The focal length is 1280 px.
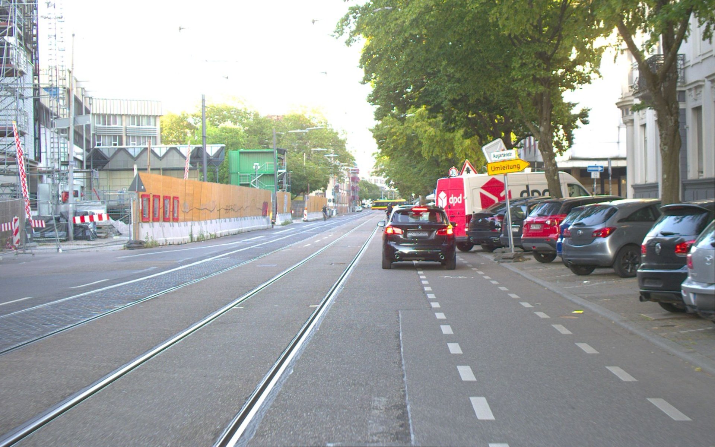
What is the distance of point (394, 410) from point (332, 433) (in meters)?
1.11

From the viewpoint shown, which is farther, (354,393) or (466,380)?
(466,380)

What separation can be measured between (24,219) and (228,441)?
43531mm

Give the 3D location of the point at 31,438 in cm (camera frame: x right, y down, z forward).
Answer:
(-216, 146, 851)

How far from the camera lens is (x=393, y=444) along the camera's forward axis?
27.3 ft

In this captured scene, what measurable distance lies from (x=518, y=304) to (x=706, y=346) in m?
6.68

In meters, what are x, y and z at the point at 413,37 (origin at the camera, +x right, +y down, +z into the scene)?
(1.49, -4.59, 32.40)

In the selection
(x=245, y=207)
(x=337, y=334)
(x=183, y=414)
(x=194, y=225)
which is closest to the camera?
(x=183, y=414)

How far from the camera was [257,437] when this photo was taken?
8.33 metres

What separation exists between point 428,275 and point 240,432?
19649mm

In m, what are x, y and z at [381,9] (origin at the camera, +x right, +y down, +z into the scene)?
(0.72, -5.76, 35.26)

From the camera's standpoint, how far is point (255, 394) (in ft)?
33.8

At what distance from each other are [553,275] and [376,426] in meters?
18.2

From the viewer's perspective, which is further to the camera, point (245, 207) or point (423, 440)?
point (245, 207)

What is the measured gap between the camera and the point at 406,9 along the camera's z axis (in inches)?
1419

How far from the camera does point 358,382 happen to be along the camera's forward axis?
11.2m

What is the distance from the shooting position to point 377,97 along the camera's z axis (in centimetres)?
4851

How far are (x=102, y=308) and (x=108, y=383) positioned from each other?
28.1 ft

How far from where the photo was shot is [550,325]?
16.2m

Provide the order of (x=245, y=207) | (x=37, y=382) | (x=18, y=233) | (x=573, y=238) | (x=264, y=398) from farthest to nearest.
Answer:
(x=245, y=207)
(x=18, y=233)
(x=573, y=238)
(x=37, y=382)
(x=264, y=398)

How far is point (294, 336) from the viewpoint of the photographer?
15.0 m

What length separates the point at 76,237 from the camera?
56.8 meters

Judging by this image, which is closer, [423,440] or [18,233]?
[423,440]
